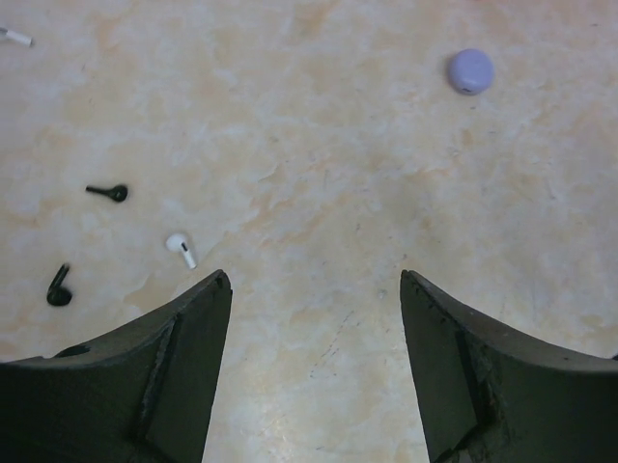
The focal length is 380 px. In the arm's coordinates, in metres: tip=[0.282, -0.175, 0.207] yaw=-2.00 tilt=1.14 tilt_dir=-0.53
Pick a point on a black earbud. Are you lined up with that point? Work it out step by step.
Black earbud: at (59, 296)
Going straight down, the gripper lands at: (273, 308)
Error right in the picture ~ -0.166 m
Error up in the picture ~ 0.005 m
Picture right, in the arm's axes = (cos(yaw), sin(yaw)) = (cos(-2.00), sin(-2.00)) = (-0.416, -0.909)
Picture up, in the arm's axes = (-sin(yaw), cos(yaw)) = (0.909, -0.416)
Move = error right * picture right + error up * picture up = -0.166 * (-0.416, -0.909) + 0.005 * (0.909, -0.416) = (0.074, 0.149) m
New position = tip + move = (0.282, -0.175) + (0.074, 0.149) = (0.356, -0.026) m
Length of the move = sqrt(0.074**2 + 0.149**2) = 0.166 m
Lined up (within 0.02 m)? 0.166 >= 0.02, so no
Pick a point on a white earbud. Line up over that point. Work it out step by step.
White earbud: at (177, 241)
Going straight down, the gripper lands at: (273, 308)
Error right in the picture ~ -0.083 m
Error up in the picture ~ 0.051 m
Picture right, in the arm's axes = (cos(yaw), sin(yaw)) = (cos(-2.00), sin(-2.00)) = (-0.416, -0.909)
Picture up, in the arm's axes = (-sin(yaw), cos(yaw)) = (0.909, -0.416)
Move = error right * picture right + error up * picture up = -0.083 * (-0.416, -0.909) + 0.051 * (0.909, -0.416) = (0.081, 0.054) m
New position = tip + move = (0.282, -0.175) + (0.081, 0.054) = (0.363, -0.121) m
Length of the move = sqrt(0.081**2 + 0.054**2) = 0.097 m
Lined up to begin with (within 0.02 m)? 0.097 >= 0.02, so no
